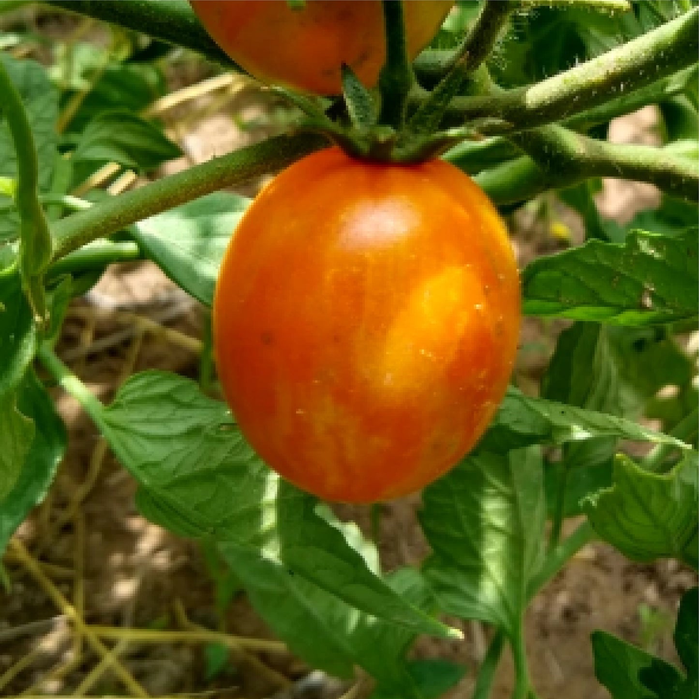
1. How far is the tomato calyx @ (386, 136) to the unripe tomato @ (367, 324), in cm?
About 3.1 cm
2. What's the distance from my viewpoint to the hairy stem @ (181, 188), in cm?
About 30.0 cm
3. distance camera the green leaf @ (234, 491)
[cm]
About 34.7 cm
